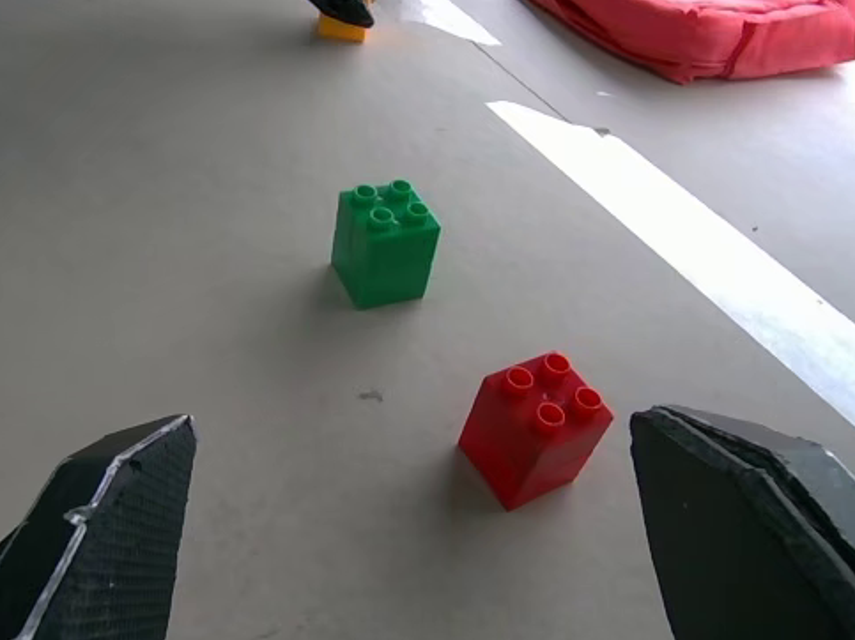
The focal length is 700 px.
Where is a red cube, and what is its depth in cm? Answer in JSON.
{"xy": [537, 423], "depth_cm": 20.2}
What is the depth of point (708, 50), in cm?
45.1
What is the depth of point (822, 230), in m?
0.363
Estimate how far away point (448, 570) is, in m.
0.211
